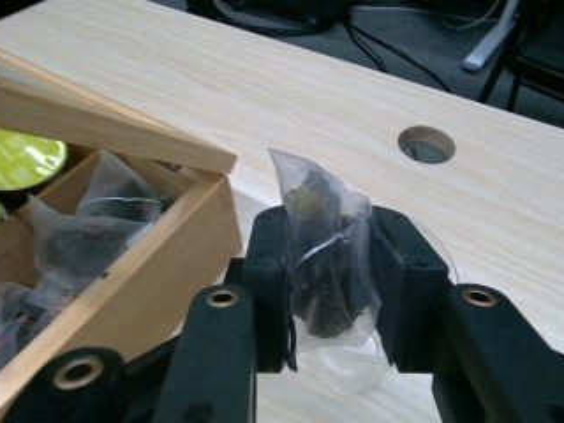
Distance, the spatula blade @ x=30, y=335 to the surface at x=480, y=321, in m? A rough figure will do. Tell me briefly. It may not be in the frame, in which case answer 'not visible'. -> not visible
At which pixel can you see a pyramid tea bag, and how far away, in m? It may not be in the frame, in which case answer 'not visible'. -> x=325, y=256, 0.08m
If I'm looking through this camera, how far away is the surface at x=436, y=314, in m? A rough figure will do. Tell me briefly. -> The camera is 0.07m from the surface at x=436, y=314.
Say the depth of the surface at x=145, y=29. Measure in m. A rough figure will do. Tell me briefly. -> Depth: 0.48m.
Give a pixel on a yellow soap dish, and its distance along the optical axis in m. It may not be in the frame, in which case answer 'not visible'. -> not visible
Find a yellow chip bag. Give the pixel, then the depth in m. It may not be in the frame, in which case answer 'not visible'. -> not visible
